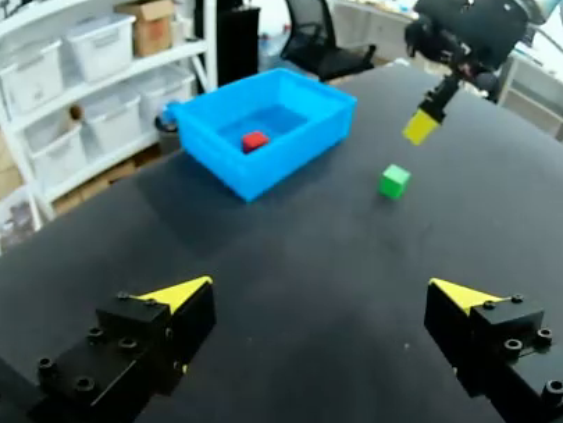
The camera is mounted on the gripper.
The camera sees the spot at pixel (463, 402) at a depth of 0.194 m.
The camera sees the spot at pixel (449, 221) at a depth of 0.351 m.
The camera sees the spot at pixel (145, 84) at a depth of 1.371 m.
